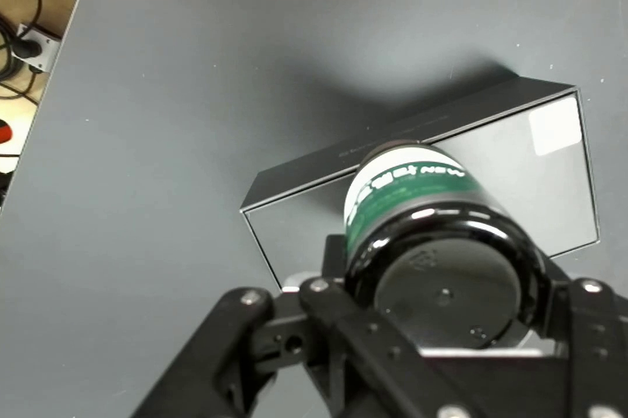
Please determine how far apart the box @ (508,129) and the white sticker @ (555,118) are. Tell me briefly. Approximately 26mm.
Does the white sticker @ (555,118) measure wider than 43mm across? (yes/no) No
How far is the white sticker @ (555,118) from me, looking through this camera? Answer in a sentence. It's about 236mm away.
